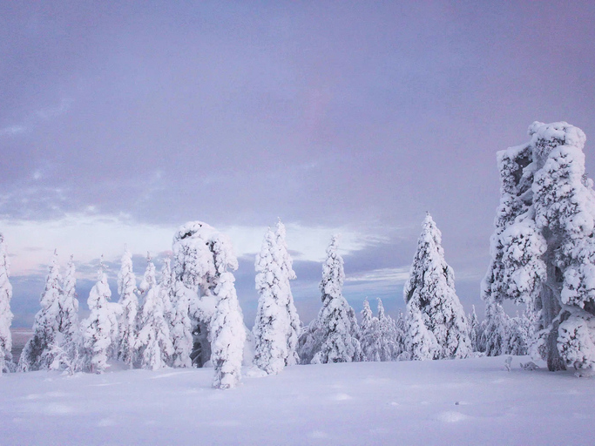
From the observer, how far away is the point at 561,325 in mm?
14582

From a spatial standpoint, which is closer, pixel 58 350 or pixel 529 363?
pixel 529 363

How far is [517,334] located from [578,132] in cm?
3642

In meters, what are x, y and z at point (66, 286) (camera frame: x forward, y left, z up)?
(38.86, 22.74, -6.23)

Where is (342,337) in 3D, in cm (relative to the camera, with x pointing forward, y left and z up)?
(3369, -392, -991)

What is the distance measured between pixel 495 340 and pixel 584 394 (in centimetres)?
3919

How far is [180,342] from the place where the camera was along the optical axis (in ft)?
110

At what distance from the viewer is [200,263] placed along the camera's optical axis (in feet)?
105

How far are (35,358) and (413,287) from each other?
38.2 m

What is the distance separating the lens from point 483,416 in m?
9.03

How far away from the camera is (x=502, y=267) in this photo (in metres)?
16.8

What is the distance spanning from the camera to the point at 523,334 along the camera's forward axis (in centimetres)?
4880

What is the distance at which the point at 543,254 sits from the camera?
53.9ft

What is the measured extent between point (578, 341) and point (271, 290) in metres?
16.5

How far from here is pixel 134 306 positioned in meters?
34.1

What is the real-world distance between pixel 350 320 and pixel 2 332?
101 feet

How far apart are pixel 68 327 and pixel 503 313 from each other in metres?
48.9

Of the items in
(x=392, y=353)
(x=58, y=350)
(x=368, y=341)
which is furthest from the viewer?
(x=392, y=353)

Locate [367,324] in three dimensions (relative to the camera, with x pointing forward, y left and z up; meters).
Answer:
(46.39, -8.32, -12.11)

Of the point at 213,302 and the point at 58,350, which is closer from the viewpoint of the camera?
the point at 58,350

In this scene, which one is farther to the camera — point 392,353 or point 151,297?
point 392,353

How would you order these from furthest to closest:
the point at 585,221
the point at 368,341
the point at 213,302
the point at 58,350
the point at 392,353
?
the point at 392,353, the point at 368,341, the point at 213,302, the point at 58,350, the point at 585,221

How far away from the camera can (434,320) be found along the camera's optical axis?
32.4 metres
